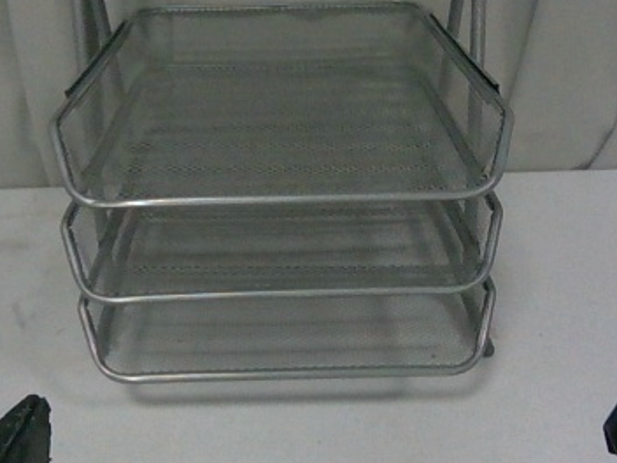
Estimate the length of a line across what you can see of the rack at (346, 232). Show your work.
Physical span ≈ 24.5 cm
Opposite edges: (61, 164), (506, 153)
Span in the image = √((506 - 61)² + (164 - 153)²) = 445 px
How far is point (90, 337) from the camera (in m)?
0.432
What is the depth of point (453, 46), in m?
0.488
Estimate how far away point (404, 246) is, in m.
0.620
